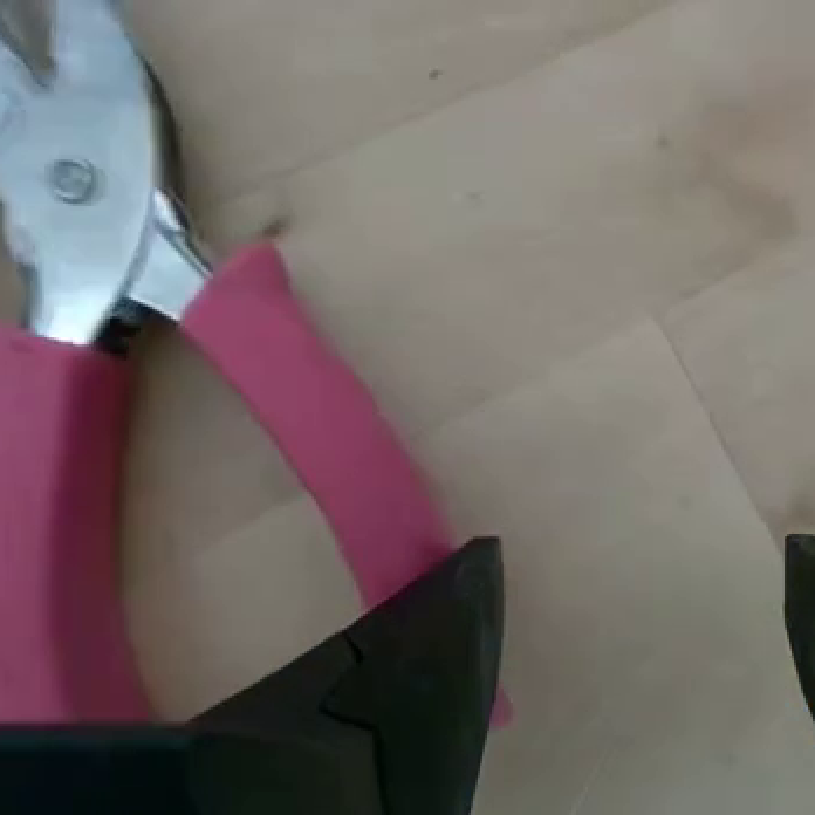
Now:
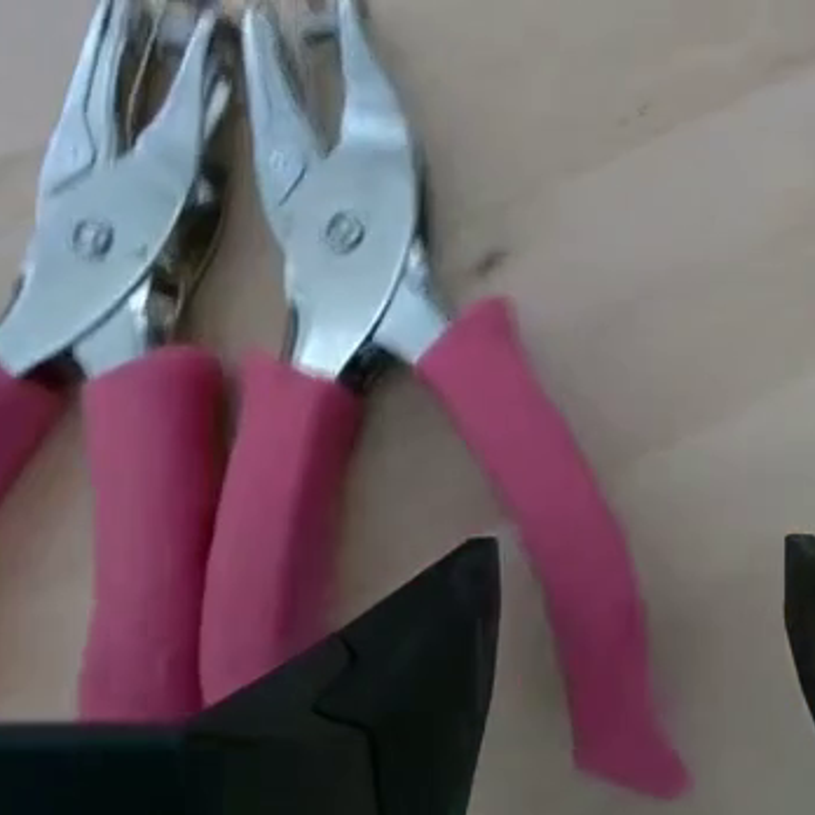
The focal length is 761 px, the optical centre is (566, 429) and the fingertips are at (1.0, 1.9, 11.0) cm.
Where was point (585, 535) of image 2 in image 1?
[397, 506]
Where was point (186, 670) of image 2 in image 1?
out of view
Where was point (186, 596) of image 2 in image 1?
out of view
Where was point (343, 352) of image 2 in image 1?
[94, 312]
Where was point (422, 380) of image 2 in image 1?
[191, 339]
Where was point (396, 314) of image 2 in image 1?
[154, 270]
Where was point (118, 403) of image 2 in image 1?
out of view
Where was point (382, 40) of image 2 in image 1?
out of view
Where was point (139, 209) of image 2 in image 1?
out of view
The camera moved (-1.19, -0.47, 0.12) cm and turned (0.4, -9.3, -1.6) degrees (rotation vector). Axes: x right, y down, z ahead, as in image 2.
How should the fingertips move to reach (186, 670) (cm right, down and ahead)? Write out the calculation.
Same point in image 1: out of view, so can't triangulate
Depth ≈ 10.6 cm
Right of the camera = (x - centre x) × depth / focal length = (186 - 566) × 10.6 / 761 = -5.3 cm
Down from the camera = (y - centre y) × depth / focal length = (670 - 429) × 10.6 / 761 = 3.4 cm
Offset = (right, down, depth) - fingertips = (-5.3, 3.4, 10.6) - (1.0, 1.9, 11.0) = (-6.3, 1.5, -0.4) cm
Is that point where the fingertips would close? no
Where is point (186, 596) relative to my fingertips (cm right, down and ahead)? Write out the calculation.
Same point in image 1: out of view, so can't triangulate
Depth ≈ 10.7 cm
Right of the camera = (x - centre x) × depth / focal length = (186 - 566) × 10.7 / 761 = -5.3 cm
Down from the camera = (y - centre y) × depth / focal length = (596 - 429) × 10.7 / 761 = 2.3 cm
Offset = (right, down, depth) - fingertips = (-5.3, 2.3, 10.7) - (1.0, 1.9, 11.0) = (-6.3, 0.4, -0.3) cm
Is that point where the fingertips would close? no
